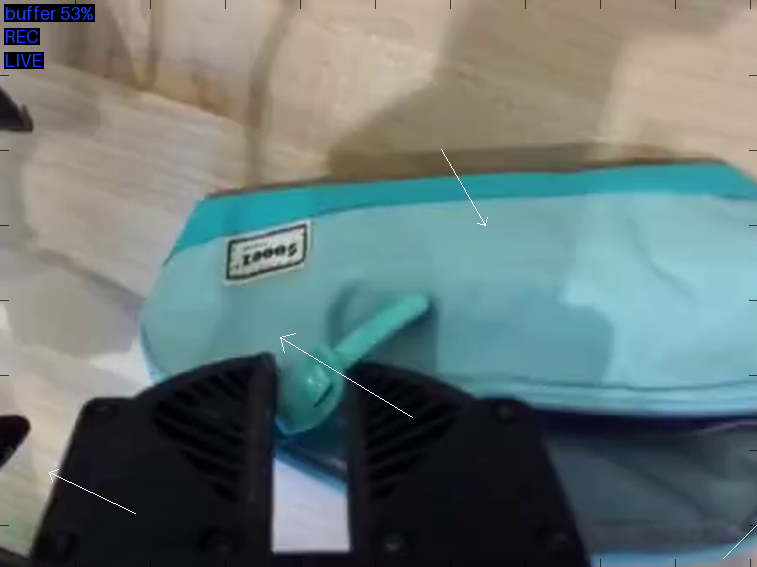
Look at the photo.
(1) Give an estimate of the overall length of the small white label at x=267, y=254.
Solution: 32 mm.
